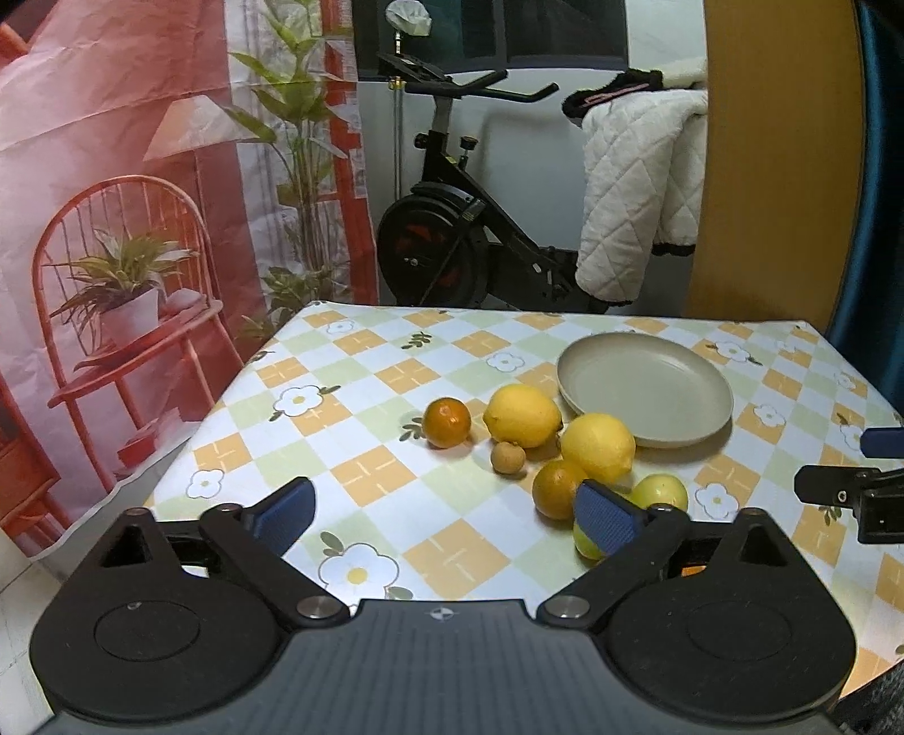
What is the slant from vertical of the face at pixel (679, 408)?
~87°.
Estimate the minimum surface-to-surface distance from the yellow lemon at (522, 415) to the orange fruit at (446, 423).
~1.5 centimetres.
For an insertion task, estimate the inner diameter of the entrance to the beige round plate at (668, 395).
~18.4 centimetres.
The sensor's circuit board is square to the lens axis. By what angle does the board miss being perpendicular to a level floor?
~33°.
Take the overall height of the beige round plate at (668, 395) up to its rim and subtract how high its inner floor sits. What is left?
~2.0 centimetres.
